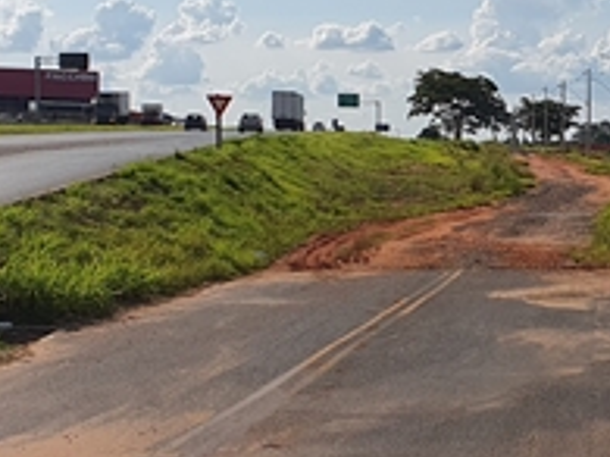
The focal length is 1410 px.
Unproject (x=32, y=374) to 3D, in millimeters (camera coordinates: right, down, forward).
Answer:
(-2530, 1365, 13845)

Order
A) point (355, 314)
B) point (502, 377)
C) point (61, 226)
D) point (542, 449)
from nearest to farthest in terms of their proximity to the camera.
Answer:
point (542, 449), point (502, 377), point (355, 314), point (61, 226)

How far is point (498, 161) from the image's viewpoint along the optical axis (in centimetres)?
7546

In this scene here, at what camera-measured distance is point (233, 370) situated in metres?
13.3

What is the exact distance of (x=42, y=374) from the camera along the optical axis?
45.3 feet

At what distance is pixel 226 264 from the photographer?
24700 mm

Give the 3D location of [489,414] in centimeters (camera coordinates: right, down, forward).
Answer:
(139, 140, 1058)

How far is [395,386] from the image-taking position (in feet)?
39.4

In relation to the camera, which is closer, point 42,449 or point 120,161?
point 42,449

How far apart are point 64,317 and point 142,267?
3632 mm

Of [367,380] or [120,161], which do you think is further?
[120,161]

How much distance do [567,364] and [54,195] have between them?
15126 millimetres

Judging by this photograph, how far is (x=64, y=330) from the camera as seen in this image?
56.2 ft

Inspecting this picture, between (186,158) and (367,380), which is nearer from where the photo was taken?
(367,380)

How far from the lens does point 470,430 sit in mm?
9980

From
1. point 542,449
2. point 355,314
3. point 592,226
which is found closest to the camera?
point 542,449

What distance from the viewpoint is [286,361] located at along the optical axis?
45.0ft

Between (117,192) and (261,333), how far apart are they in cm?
1275

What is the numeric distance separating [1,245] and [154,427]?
1001cm

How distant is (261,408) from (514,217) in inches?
1167

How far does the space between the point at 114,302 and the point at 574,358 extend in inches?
303

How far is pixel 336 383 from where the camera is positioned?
12.3m

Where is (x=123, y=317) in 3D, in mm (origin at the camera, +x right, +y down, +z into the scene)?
(-2256, 1120, 18376)
